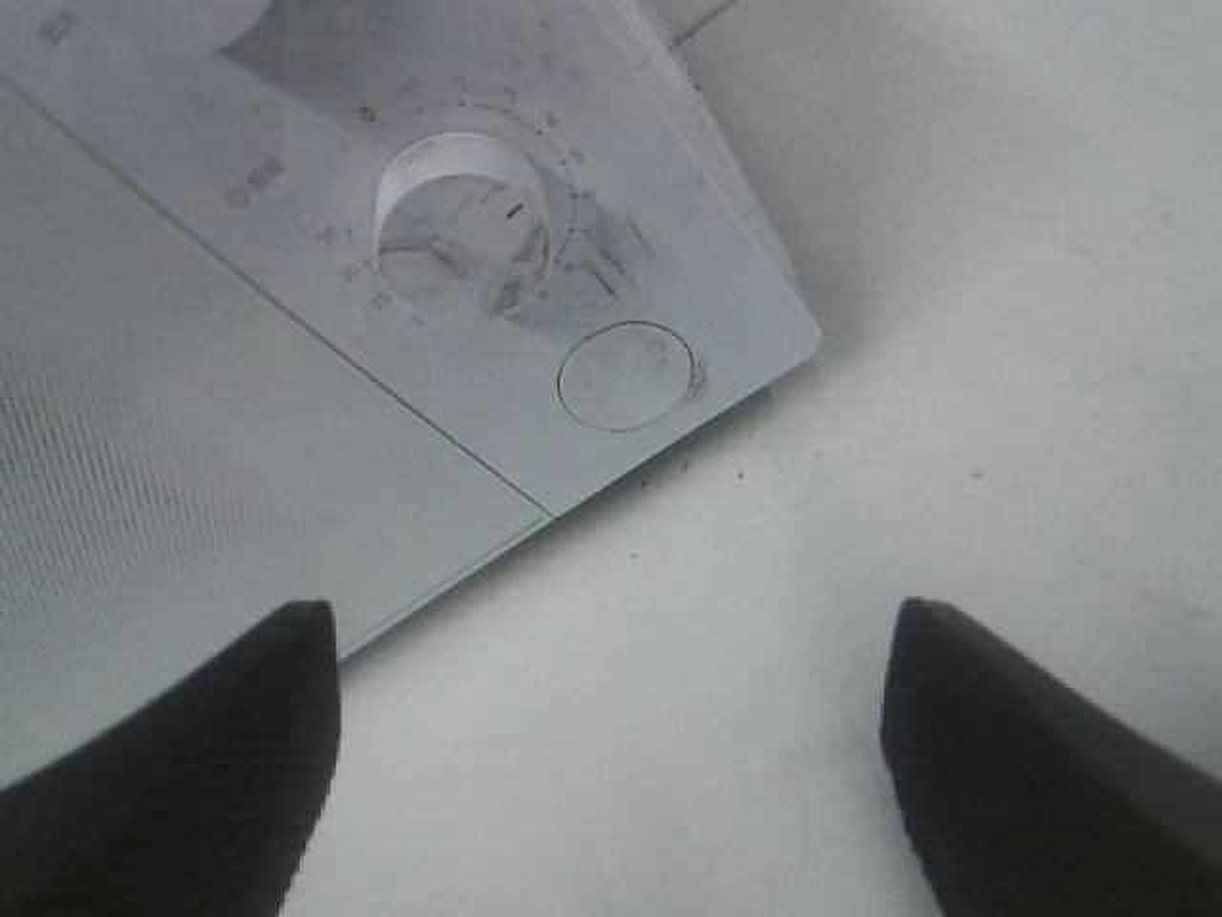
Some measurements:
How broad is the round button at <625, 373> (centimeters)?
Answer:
3.6
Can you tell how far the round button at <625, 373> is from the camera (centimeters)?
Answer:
24.7
